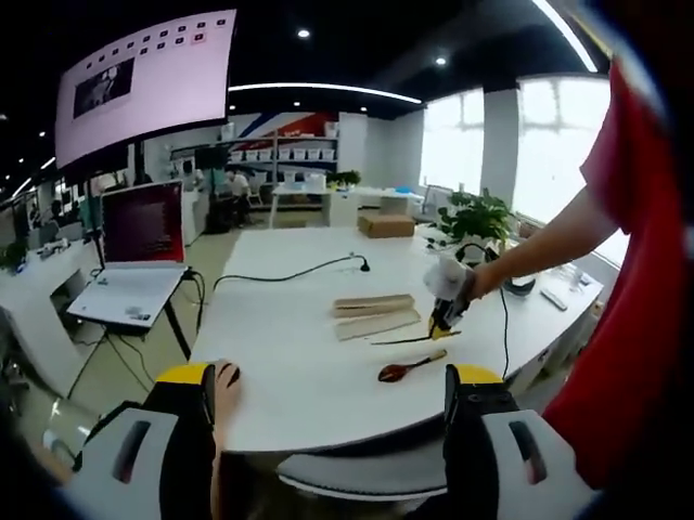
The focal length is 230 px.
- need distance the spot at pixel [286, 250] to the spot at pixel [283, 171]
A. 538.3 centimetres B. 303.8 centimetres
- A
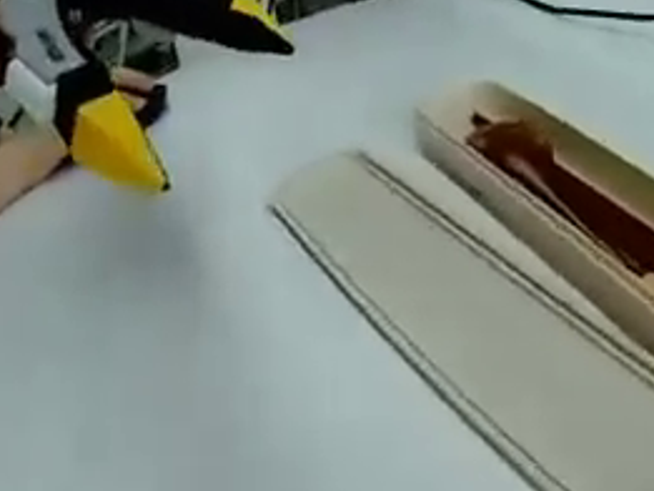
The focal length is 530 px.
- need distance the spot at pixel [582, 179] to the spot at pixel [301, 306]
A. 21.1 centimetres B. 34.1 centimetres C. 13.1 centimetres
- C
